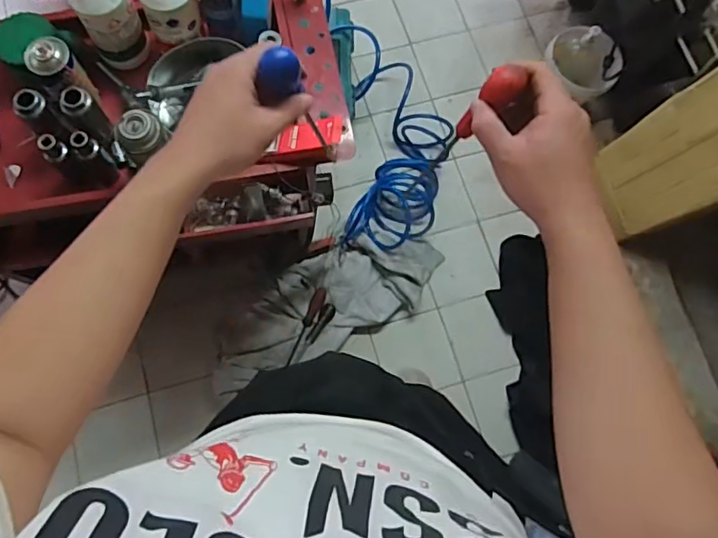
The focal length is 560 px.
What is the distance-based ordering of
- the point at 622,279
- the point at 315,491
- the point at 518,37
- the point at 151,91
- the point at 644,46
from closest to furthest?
1. the point at 315,491
2. the point at 622,279
3. the point at 151,91
4. the point at 644,46
5. the point at 518,37

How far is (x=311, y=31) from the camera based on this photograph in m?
0.961

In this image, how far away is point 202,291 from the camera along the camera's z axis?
4.857 ft

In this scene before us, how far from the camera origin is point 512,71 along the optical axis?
0.462 meters

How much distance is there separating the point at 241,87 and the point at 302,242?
0.830 metres

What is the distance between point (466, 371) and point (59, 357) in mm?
1334

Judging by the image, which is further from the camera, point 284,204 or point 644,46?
point 644,46

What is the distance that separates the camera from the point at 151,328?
1.467 m

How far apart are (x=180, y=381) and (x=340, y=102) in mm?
918

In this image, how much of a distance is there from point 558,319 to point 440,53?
153.8 cm

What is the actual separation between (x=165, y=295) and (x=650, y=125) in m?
1.275

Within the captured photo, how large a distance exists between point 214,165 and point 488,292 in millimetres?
1277

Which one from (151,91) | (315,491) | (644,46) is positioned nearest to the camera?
(315,491)

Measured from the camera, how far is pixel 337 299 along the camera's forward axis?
1.556 m

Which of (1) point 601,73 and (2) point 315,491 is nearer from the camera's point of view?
(2) point 315,491

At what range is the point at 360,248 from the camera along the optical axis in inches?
61.71

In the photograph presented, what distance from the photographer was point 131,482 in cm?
29.3

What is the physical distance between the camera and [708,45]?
1.291 meters

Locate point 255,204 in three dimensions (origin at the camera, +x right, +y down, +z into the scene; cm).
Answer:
(-16.4, -10.2, 85.8)

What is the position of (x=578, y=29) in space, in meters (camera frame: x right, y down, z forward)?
(0.620, -0.688, 1.594)

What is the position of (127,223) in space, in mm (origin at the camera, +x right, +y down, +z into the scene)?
(-182, -37, 423)

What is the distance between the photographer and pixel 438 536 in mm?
315

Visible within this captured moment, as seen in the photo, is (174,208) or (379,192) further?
(379,192)
